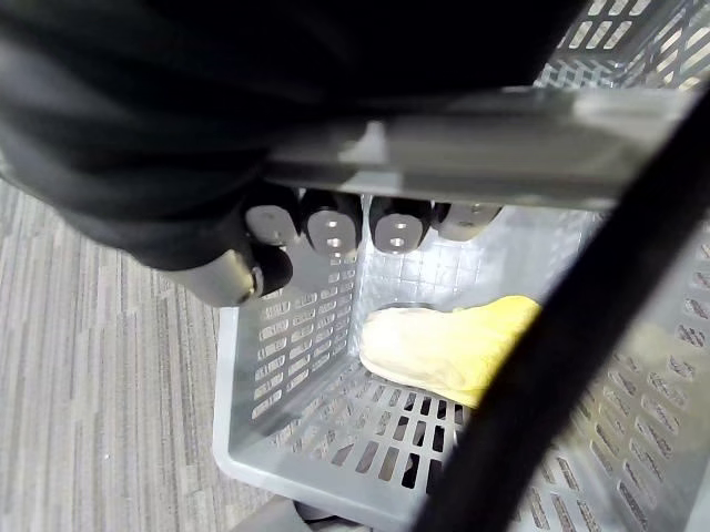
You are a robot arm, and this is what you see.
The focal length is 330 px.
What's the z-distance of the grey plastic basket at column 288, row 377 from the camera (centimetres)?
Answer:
Around 28.1 centimetres
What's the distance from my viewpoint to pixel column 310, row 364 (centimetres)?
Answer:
Around 30.9 centimetres
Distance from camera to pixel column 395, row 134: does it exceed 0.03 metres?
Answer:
Yes
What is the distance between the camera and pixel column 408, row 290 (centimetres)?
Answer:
Around 36.5 centimetres
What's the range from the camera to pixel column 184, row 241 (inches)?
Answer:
Around 2.7 inches
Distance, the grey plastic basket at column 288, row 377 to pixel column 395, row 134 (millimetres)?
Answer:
Around 251 millimetres
